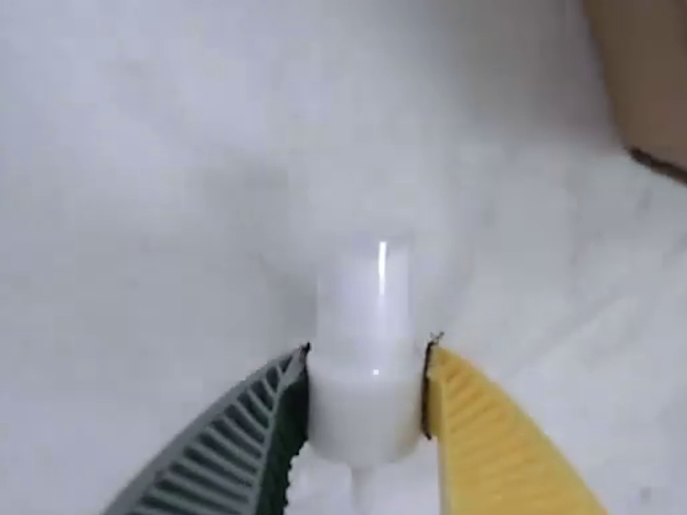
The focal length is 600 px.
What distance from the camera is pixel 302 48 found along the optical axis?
0.484 ft

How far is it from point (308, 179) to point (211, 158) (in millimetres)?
26

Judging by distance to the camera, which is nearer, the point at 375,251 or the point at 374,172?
the point at 375,251

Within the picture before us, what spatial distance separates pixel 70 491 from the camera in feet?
0.630

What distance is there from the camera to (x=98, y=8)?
0.151 meters

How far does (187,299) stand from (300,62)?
71 millimetres

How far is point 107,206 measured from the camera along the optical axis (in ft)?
0.543

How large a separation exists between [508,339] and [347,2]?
95 millimetres

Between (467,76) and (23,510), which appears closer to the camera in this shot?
(467,76)

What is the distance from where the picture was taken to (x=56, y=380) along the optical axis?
0.183m

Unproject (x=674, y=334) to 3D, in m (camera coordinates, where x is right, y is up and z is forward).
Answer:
(0.088, -0.020, 0.155)

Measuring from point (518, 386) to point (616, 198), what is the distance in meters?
0.057

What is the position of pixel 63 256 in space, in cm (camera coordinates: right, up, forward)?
(-7.7, 0.0, 17.1)

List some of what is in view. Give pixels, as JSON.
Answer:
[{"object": "cardboard box", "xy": [660, 86]}]

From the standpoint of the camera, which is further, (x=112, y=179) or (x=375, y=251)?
(x=112, y=179)

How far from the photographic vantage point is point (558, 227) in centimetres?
15.2

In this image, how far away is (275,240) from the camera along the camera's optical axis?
0.162 m

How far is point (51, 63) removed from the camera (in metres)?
0.157
